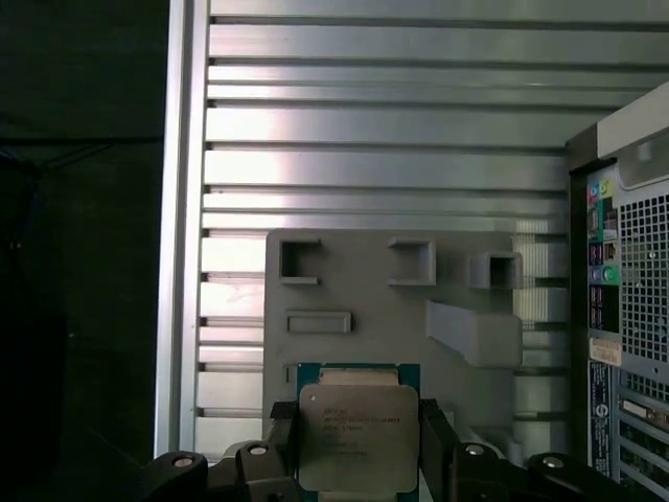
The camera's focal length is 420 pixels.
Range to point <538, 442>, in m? 0.365 meters.
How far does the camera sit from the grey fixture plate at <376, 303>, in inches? The camera is 14.4 inches from the grey fixture plate at <376, 303>.
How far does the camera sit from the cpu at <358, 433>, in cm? 14.8 centimeters, roughly.
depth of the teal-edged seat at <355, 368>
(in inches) It's roughly 6.5 inches from the lens.
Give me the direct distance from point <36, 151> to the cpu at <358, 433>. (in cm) Somewhere around 136.5 centimeters.
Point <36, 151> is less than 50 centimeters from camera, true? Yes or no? no
